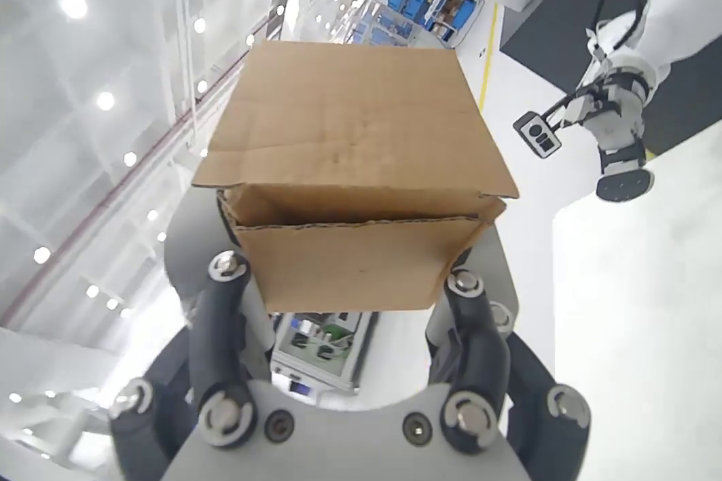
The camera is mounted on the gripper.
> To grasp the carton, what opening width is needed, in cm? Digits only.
8.6
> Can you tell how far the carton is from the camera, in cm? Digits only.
8.9
